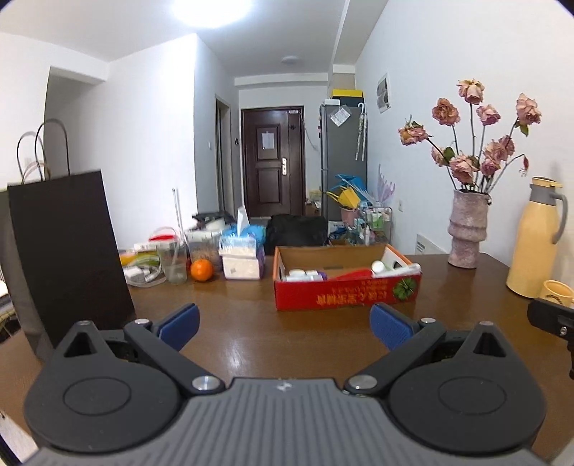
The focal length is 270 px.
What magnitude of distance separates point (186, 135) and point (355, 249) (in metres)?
2.623

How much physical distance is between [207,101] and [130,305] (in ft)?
10.555

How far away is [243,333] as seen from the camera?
48.0 cm

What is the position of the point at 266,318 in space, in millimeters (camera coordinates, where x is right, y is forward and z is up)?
(-39, 530, -160)

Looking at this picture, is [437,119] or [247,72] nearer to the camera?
[437,119]

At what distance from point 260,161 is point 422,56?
3.875 m

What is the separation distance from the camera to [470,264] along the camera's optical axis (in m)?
0.699

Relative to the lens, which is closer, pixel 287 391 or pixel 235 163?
pixel 287 391

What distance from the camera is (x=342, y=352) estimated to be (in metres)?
0.416

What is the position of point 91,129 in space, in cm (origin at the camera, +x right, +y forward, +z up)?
(-261.2, 268.2, 148.0)

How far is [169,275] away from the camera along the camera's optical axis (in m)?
0.683

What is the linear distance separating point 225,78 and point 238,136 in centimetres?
116.7

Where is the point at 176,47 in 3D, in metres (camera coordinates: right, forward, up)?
(-1.297, 2.378, 2.270)

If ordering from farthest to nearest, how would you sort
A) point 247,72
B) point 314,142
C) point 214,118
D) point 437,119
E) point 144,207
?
point 314,142, point 247,72, point 214,118, point 144,207, point 437,119

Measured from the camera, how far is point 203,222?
0.762m

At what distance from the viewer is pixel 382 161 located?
8.092 ft

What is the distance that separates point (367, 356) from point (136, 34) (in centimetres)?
347.1

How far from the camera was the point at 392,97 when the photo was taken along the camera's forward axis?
76.77 inches

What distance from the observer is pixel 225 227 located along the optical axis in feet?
2.526

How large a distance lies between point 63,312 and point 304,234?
1761mm

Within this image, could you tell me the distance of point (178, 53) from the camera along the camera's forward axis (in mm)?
2402

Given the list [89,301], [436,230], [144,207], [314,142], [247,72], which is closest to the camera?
[89,301]

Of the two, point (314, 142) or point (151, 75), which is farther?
point (314, 142)
